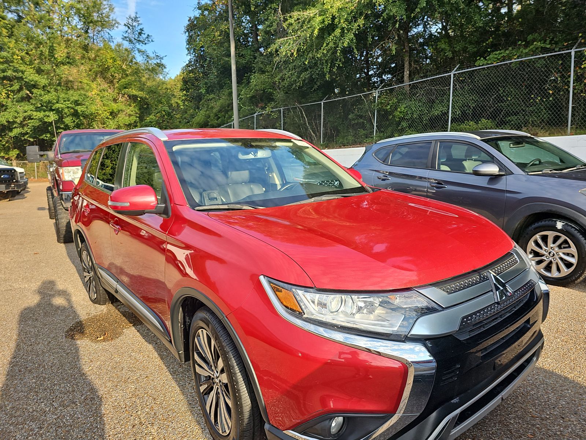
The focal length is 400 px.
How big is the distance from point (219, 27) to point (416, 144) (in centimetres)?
2720

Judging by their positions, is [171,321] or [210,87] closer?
[171,321]

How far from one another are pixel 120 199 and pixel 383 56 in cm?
1599

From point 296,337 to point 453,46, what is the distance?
15.7 metres

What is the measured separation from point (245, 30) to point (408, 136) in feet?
85.1

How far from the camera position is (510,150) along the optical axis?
17.3 ft

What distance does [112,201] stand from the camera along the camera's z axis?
271 cm

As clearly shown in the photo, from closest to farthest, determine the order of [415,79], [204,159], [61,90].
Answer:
[204,159] → [415,79] → [61,90]

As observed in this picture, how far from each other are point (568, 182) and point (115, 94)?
38.2 meters

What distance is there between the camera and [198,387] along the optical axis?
2.42 m

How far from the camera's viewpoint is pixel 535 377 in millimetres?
2816

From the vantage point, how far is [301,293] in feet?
5.63

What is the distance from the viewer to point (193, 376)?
246 centimetres

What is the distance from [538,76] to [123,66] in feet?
123

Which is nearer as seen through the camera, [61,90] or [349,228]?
[349,228]

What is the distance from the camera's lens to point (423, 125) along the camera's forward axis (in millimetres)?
12883

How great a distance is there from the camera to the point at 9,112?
26328mm

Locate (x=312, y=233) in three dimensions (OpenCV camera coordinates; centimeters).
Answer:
(10, 7, 211)

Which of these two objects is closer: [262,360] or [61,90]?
[262,360]

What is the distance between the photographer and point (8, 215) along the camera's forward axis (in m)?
11.2

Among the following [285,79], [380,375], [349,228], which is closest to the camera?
[380,375]

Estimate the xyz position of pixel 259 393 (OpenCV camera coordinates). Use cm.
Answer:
(-15, 78, 182)

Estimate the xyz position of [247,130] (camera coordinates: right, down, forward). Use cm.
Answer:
(-42, -81, 368)
